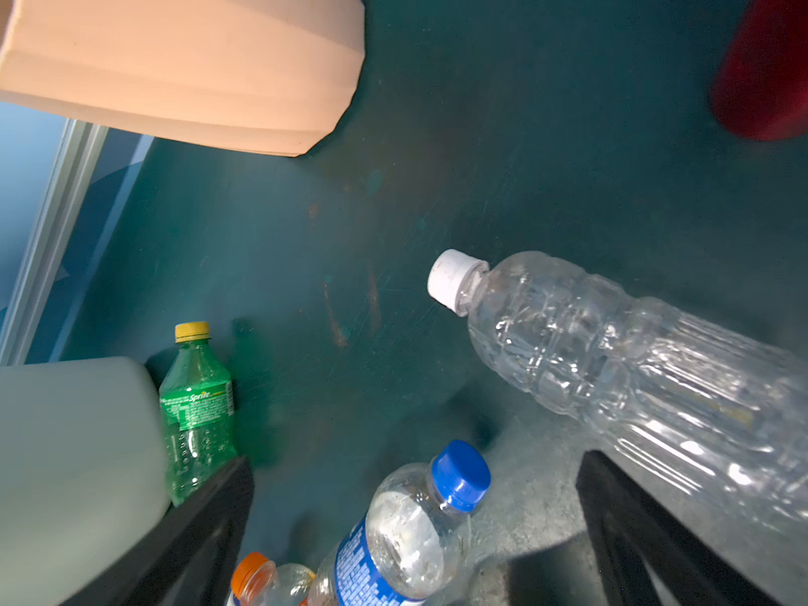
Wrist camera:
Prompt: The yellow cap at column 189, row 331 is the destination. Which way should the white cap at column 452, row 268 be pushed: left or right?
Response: left

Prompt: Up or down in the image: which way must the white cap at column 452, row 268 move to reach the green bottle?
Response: down

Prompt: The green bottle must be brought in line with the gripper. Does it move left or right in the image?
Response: right

